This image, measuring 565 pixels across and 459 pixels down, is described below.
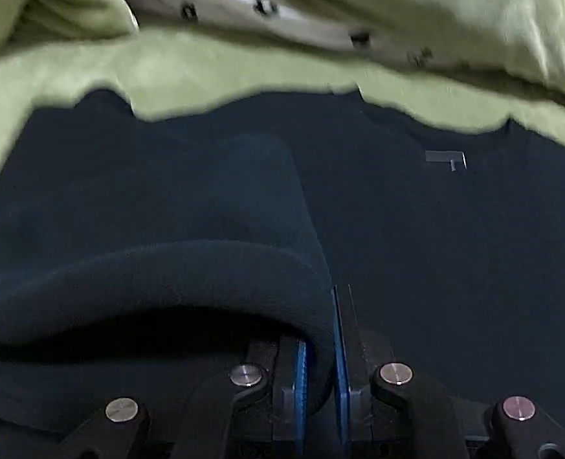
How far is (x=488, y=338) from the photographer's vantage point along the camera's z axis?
0.648 feet

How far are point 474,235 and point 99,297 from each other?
0.740 feet

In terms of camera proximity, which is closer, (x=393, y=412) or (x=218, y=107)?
(x=393, y=412)

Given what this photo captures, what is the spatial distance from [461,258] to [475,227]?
0.107 ft

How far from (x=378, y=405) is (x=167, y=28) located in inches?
18.34

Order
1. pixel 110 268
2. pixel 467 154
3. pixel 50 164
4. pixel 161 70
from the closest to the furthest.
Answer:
pixel 110 268, pixel 50 164, pixel 467 154, pixel 161 70

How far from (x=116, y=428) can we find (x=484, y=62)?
0.440 meters

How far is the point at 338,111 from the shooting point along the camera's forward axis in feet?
1.014

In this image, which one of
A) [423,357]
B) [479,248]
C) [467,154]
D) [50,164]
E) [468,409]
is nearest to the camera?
[468,409]

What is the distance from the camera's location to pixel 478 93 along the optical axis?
1.215 feet

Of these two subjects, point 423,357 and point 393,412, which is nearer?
point 393,412

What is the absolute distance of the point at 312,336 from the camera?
0.336ft

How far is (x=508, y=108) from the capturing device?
35.8cm

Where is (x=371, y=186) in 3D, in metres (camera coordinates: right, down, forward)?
(0.060, -0.029, 0.264)

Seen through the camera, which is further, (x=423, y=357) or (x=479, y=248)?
(x=479, y=248)

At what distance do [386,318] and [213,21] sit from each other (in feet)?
1.254

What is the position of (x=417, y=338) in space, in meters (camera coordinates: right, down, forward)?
(0.070, 0.058, 0.197)

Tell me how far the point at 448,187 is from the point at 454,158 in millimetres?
39

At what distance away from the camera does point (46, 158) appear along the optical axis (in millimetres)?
216

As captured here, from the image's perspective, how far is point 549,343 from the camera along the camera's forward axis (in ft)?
0.639

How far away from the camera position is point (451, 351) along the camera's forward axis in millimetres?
192

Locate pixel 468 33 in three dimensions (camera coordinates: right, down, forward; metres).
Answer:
(0.181, -0.190, 0.326)

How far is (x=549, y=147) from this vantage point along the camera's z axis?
0.306 m
